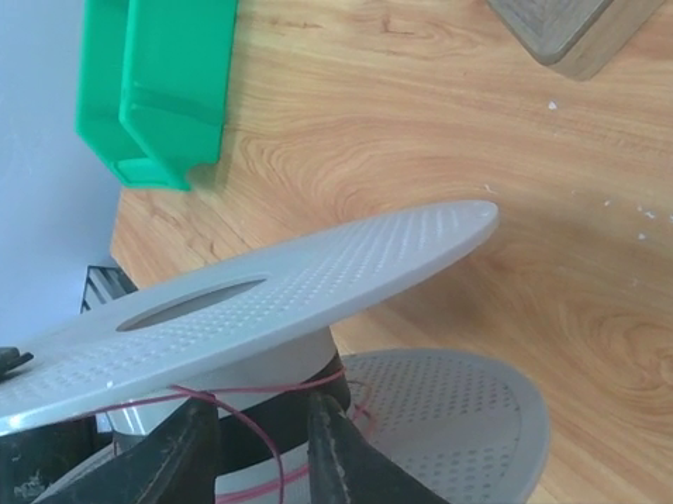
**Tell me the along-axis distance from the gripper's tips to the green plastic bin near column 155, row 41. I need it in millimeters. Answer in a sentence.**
Looking down the gripper's axis, the fingertips are behind the green plastic bin near column 155, row 41 by 325 millimeters.

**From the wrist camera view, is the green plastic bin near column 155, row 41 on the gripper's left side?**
yes

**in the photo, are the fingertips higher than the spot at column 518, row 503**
Yes.

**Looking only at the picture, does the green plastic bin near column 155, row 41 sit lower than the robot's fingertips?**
No.

